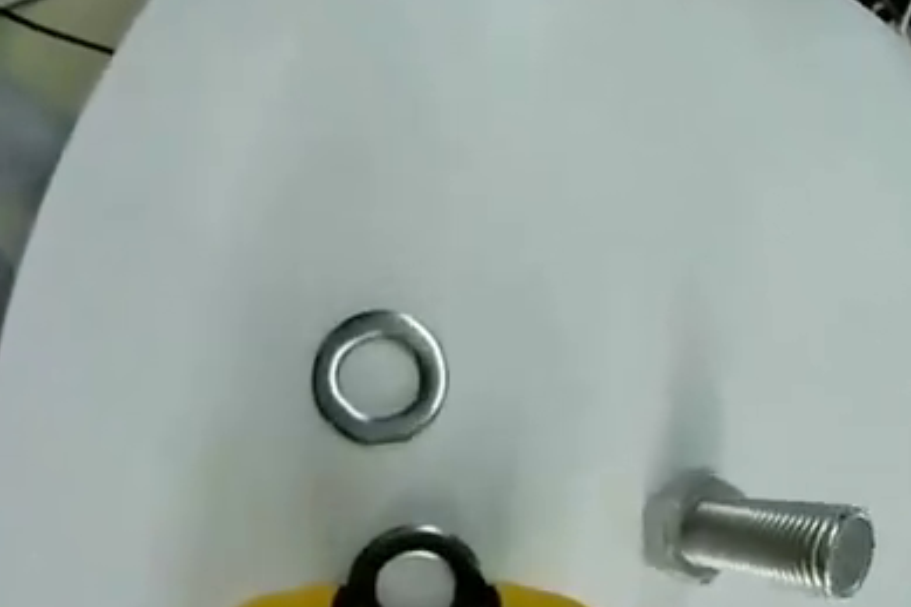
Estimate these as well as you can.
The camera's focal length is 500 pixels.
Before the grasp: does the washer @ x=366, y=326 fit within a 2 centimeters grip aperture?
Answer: no
